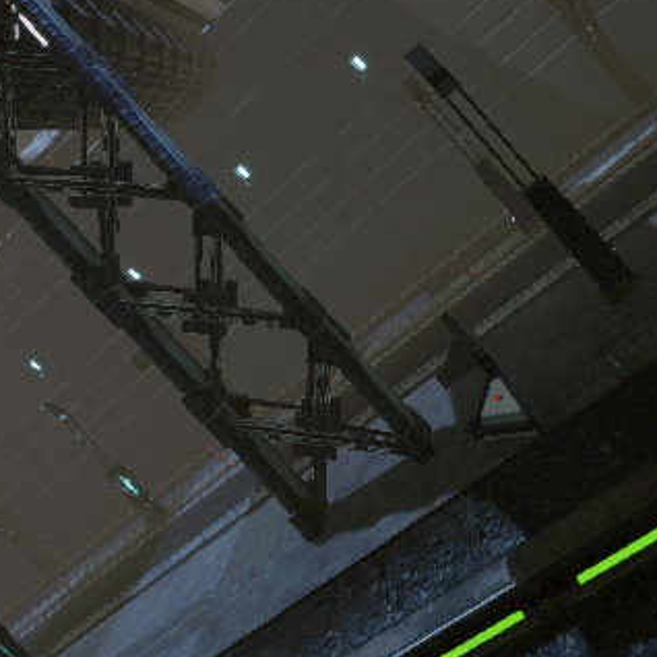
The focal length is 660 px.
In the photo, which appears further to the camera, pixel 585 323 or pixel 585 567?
pixel 585 323

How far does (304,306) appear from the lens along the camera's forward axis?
37.7 ft

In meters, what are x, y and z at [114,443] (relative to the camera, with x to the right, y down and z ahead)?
(-9.10, 4.72, 27.72)

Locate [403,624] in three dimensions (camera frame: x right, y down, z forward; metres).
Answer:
(0.97, 4.00, 9.62)

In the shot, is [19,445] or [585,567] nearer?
[585,567]

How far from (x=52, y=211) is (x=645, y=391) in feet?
33.8

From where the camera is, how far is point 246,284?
25.2m

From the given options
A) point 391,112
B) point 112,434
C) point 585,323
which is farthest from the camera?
point 112,434

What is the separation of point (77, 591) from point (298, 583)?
1492 centimetres

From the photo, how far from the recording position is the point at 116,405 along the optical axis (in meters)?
27.2

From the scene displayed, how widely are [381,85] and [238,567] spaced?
16.3 metres

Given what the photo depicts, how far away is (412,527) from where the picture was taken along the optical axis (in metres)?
10.9

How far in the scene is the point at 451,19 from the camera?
71.9 ft

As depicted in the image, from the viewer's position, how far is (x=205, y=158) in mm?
23800

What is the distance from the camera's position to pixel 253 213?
24276 mm

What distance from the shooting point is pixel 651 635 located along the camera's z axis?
7.81 m

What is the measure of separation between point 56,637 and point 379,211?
1749 centimetres

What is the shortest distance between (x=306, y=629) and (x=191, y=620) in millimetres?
3780

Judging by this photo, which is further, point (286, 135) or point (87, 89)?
point (286, 135)

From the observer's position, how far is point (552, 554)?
8664 millimetres

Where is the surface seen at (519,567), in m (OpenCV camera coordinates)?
(2.35, 2.94, 8.91)

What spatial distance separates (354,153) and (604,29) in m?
8.90

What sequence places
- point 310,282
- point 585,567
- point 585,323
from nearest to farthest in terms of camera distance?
point 585,567
point 585,323
point 310,282
